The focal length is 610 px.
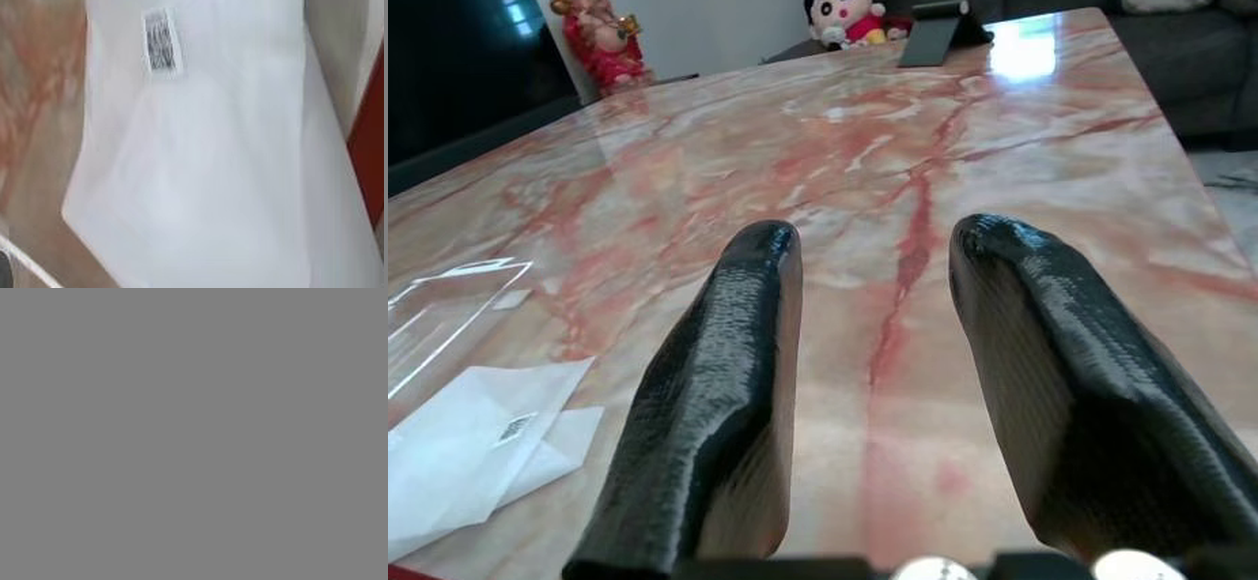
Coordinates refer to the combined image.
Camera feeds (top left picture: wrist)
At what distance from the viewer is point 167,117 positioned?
0.492 ft

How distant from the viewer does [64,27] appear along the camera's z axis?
207mm

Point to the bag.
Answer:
[213,225]

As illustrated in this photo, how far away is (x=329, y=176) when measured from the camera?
11.0 centimetres

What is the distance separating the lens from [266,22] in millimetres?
122

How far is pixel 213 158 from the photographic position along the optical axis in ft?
0.436

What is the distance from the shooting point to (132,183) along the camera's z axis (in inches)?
6.41

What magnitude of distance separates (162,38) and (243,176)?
0.048 m

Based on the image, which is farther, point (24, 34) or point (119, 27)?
point (24, 34)

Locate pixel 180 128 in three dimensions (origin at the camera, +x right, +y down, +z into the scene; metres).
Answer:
(-0.003, -0.003, 0.144)

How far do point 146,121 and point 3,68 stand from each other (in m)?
0.123

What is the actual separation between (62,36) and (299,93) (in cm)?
11.5

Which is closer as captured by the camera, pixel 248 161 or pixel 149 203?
pixel 248 161

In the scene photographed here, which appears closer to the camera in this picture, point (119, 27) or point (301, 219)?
point (301, 219)

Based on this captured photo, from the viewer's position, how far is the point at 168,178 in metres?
0.148

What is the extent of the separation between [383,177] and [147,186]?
0.061 meters

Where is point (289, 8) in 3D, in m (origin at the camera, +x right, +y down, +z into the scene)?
(0.018, -0.025, 0.118)

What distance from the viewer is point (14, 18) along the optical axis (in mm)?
247
